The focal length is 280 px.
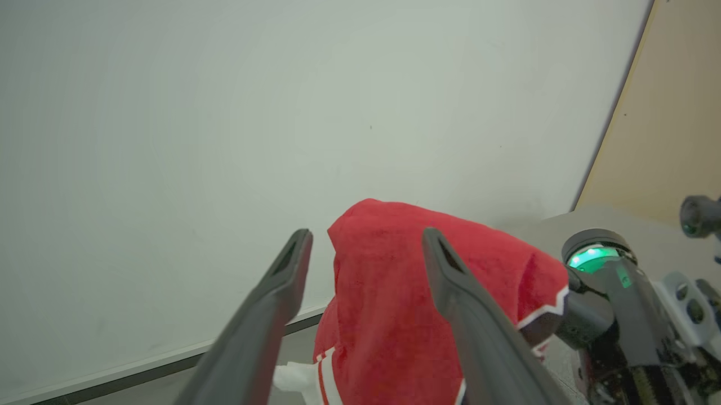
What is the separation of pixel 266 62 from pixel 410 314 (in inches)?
22.06

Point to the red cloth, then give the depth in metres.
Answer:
[382, 293], 0.142 metres

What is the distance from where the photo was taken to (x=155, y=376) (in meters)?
0.648

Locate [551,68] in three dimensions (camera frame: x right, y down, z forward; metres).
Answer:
(0.680, -0.526, 0.955)

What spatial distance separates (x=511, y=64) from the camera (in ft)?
2.789

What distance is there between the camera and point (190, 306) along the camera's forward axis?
25.02 inches

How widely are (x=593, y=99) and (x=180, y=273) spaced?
5.553 ft

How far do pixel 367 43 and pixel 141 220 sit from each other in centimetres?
59.6

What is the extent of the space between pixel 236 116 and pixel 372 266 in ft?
1.679

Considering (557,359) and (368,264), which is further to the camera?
(557,359)

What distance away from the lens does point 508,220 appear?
122.1 cm

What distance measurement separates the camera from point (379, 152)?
737 mm

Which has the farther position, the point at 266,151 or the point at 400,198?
the point at 400,198

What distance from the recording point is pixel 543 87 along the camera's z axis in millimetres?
978

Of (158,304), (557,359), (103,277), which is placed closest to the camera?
(557,359)

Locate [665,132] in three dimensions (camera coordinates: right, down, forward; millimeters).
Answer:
(1233, -336, 1045)

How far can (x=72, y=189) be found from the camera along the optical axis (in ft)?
1.465

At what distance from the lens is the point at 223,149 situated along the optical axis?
0.546m
